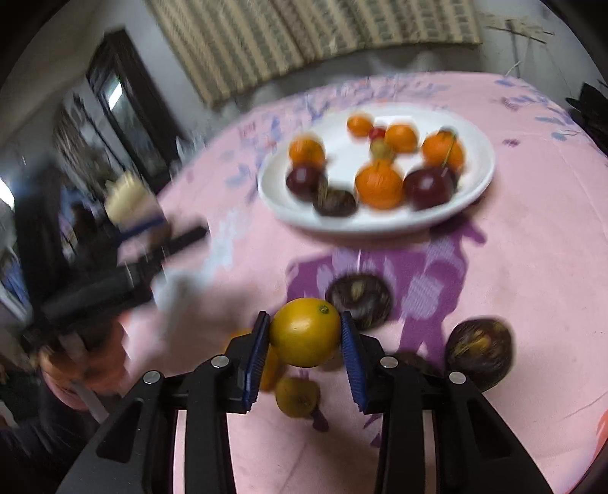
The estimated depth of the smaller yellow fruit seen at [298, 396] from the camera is 11.4 cm.
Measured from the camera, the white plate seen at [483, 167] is 15.3 cm away.
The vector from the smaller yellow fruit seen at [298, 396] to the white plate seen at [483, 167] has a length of 23.1 cm.
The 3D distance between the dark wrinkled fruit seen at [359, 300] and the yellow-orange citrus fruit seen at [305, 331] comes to 4.8 cm.
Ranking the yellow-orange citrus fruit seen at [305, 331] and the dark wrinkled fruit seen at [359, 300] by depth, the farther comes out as the dark wrinkled fruit.
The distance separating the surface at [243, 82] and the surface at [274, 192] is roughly 113.7 cm.
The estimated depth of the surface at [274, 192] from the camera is 24.2 cm.
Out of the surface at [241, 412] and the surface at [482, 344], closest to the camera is the surface at [241, 412].
